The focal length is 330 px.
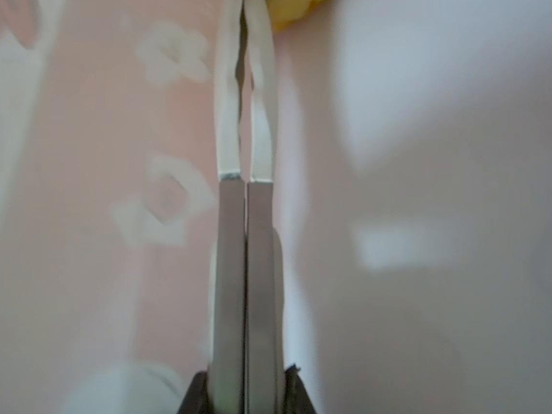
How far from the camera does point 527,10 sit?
2.62 inches

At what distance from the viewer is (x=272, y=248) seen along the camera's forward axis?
0.083m

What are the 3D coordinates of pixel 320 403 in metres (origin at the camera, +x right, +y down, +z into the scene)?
(0.020, 0.086, 0.157)

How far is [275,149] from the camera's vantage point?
87 mm

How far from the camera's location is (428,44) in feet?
0.280

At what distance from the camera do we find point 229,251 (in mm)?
82

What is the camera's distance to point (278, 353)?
80 mm

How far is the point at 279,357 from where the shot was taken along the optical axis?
0.264 feet

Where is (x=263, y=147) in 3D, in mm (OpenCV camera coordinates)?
(-4, -15, 86)

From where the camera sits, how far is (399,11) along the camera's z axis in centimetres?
9.5

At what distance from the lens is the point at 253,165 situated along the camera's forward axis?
0.086 m

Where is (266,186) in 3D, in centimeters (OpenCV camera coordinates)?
(-0.3, -0.5, 8.6)
